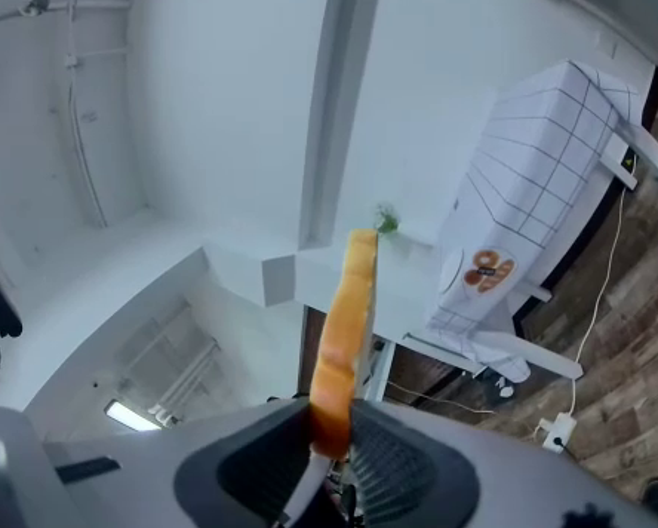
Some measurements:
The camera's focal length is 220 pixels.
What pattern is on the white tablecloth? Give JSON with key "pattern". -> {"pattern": "grid of dark lines"}
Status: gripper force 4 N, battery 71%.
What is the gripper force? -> 4 N
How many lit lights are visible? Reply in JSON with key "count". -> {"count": 1}
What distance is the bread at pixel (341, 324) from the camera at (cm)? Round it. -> 11 cm
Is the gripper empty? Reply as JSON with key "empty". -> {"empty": false}
